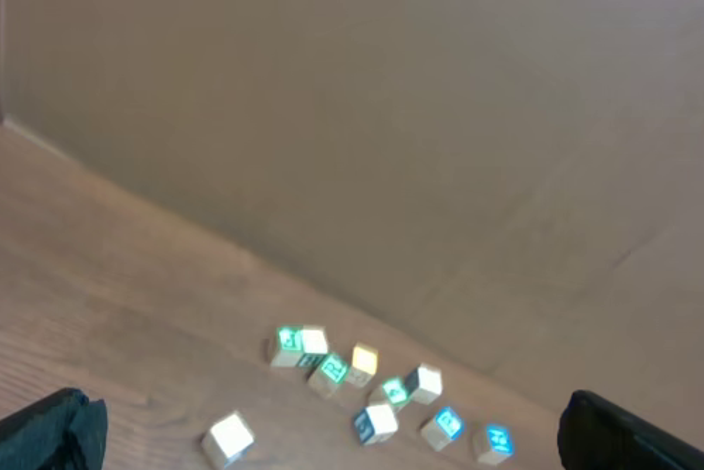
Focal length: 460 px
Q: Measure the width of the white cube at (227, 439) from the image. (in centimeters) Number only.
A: 4.3
